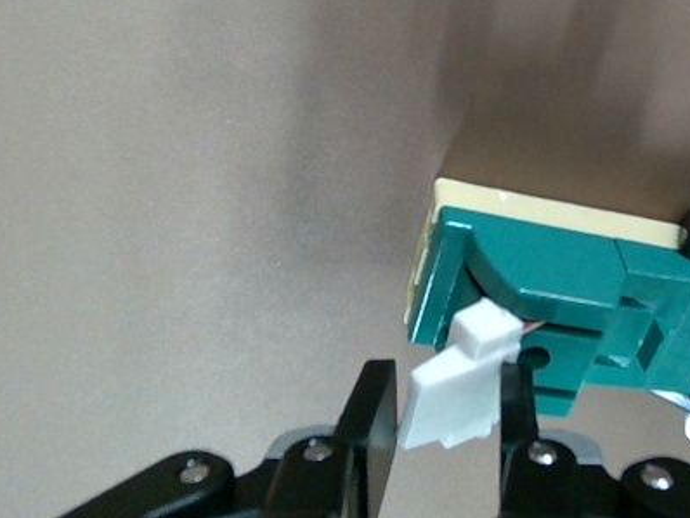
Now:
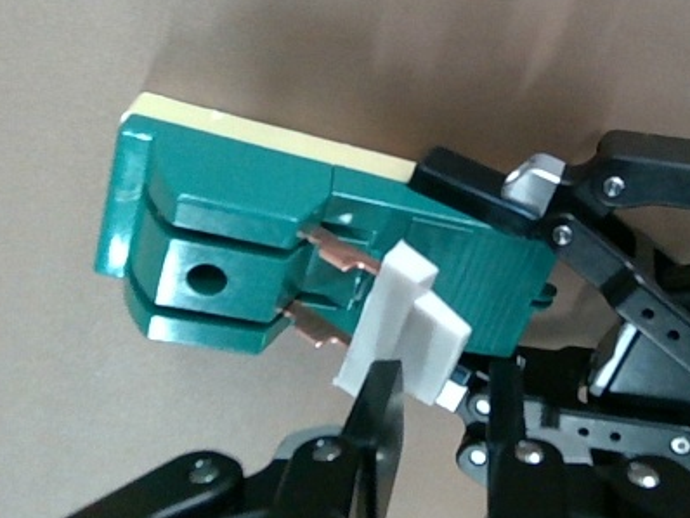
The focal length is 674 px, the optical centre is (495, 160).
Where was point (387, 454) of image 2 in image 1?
on the gripper
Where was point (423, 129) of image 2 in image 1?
[681, 193]
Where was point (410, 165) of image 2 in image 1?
[671, 228]
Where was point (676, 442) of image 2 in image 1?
out of view
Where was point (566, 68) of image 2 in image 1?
out of view
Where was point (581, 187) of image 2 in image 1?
out of view
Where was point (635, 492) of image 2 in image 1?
on the gripper
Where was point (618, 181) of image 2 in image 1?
out of view
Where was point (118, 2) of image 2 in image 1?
[420, 102]
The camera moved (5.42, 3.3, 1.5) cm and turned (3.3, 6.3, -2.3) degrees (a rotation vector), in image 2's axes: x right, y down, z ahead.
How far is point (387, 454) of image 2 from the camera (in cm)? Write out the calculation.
Same point in image 1: it moves with the camera, so can't triangulate
Depth: about 14.2 cm
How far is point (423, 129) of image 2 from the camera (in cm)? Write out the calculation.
Same point in image 1: (681, 193)
Lens distortion: small
Without the rotation = (681, 193) rotated by (-3.3, -6.3, 2.3) degrees = (602, 237)
Parallax in x = 602 - 423 = 179 px
Pixels from centre = 602 - 495 = 107 px
Depth = (focal length * move right - pixels from centre * move ahead) / parallax = (674 * 5.42 - 107 * 1.5) / 179 = (3653.08 - 160.5) / 179 = 3492.58 / 179 = 19.5 cm
